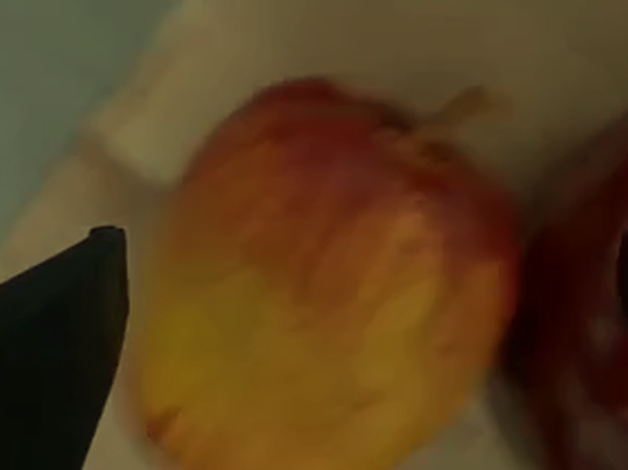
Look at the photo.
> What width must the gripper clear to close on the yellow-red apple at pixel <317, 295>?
8.0 centimetres or so.
